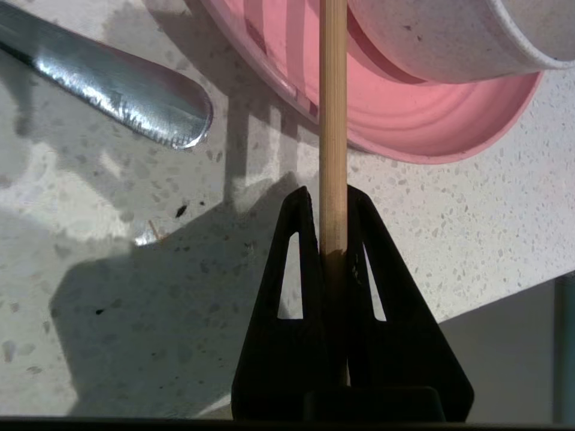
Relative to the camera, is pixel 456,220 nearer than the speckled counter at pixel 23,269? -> No
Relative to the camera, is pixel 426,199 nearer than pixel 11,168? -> No
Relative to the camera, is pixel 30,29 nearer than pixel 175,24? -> Yes
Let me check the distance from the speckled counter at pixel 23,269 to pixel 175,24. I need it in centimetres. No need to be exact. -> Somewhere around 8 centimetres.
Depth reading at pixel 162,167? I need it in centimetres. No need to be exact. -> 12 centimetres, roughly.
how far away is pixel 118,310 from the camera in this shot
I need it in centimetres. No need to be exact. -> The depth is 11 centimetres.
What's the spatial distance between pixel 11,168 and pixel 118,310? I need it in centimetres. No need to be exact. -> Looks like 5 centimetres.
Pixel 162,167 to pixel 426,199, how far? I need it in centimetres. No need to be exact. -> Approximately 12 centimetres.
